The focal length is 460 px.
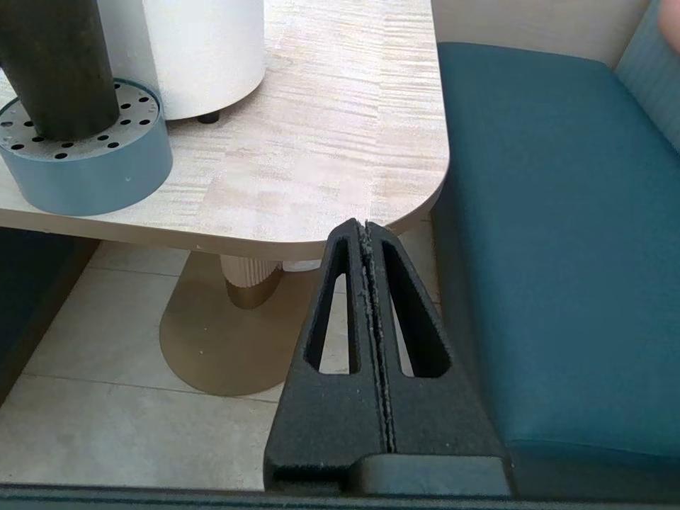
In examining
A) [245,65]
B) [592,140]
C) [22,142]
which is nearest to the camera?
[22,142]

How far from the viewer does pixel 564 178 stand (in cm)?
91.0

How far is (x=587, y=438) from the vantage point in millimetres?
560

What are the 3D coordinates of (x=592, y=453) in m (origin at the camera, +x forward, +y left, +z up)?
(0.564, -0.308, -0.244)

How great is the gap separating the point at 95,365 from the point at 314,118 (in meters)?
0.817

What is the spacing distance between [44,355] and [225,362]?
15.85 inches

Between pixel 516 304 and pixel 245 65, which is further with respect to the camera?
pixel 516 304

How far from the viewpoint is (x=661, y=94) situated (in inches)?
45.53

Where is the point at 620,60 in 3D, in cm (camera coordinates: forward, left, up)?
(138.8, -83.6, 58.2)

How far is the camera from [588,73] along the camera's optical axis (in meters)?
1.258

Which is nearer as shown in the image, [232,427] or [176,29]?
[176,29]

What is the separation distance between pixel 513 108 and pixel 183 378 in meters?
0.980

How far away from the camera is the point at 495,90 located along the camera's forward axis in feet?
3.773

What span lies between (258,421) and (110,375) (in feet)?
1.122

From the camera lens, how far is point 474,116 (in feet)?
3.466

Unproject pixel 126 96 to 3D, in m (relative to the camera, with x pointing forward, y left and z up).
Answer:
(0.355, 0.172, 0.127)

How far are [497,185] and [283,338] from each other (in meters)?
0.565

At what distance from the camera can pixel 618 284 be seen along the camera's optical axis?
0.724 meters

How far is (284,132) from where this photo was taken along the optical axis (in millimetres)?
422

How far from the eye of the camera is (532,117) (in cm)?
107.0

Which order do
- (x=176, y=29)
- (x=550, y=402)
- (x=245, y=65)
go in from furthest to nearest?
(x=550, y=402) > (x=245, y=65) > (x=176, y=29)

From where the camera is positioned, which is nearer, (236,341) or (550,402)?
(550,402)

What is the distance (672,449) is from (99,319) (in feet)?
3.572
